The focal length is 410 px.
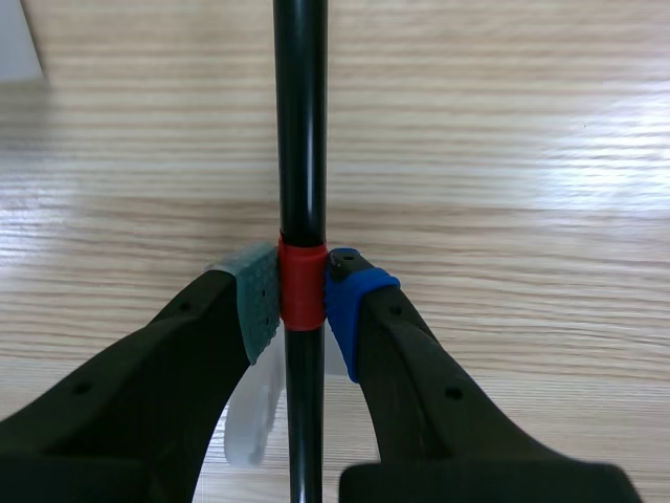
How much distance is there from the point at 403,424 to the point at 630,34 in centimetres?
13.4

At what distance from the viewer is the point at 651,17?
0.121 metres

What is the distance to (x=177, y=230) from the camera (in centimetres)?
16.1

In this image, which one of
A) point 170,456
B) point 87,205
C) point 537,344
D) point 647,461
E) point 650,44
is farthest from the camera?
point 647,461

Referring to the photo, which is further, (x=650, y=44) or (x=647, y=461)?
(x=647, y=461)

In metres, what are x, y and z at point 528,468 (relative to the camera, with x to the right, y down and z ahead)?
(0.020, 0.024, 0.044)

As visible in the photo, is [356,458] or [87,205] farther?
[356,458]

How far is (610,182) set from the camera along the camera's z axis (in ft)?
0.479

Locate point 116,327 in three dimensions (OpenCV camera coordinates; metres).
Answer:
(-0.103, 0.036, 0.186)

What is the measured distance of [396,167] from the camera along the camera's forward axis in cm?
14.6

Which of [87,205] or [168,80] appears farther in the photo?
[87,205]

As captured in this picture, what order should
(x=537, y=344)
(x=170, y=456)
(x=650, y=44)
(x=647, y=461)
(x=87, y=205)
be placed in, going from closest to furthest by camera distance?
(x=170, y=456) < (x=650, y=44) < (x=87, y=205) < (x=537, y=344) < (x=647, y=461)

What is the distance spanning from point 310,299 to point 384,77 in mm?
75

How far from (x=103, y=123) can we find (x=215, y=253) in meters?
0.061

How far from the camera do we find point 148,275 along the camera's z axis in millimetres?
172

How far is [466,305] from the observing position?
0.173 metres

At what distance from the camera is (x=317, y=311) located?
11.7 cm

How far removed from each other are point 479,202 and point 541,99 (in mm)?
40

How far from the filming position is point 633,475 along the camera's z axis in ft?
0.731

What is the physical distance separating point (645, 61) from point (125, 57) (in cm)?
16.6

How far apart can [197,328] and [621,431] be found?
0.226 m

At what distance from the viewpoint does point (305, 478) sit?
0.458ft

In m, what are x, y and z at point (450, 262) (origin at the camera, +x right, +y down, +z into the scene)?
(0.044, 0.005, 0.164)
